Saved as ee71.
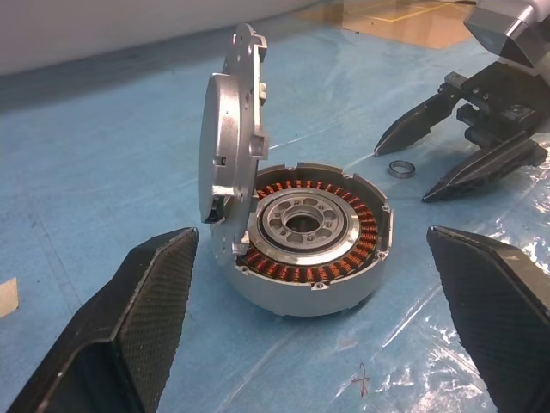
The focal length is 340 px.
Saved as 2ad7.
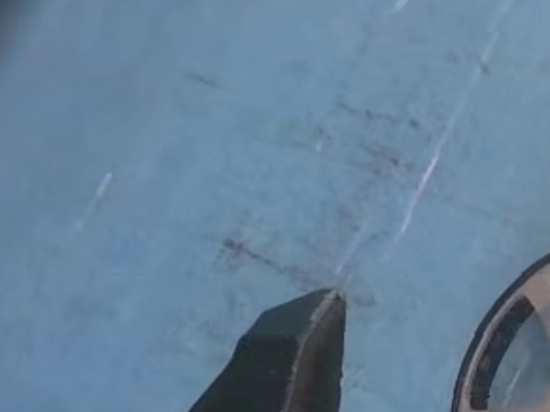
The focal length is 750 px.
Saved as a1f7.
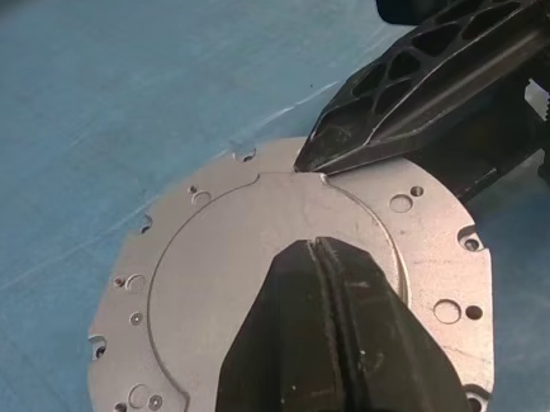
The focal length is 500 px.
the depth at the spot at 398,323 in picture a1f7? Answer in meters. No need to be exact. 0.07 m
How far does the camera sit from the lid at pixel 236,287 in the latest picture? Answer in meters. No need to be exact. 0.12 m
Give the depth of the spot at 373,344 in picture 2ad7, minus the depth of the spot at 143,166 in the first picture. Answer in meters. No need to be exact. -0.07 m
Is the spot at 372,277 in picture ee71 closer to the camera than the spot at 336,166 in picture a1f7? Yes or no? no
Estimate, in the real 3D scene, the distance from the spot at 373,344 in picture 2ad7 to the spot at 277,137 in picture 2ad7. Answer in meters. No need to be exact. 0.08 m
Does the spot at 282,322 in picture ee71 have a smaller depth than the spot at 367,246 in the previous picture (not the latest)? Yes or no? yes
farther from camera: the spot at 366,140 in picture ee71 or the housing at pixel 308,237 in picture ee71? the spot at 366,140 in picture ee71
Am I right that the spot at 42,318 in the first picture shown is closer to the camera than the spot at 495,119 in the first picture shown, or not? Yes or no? yes
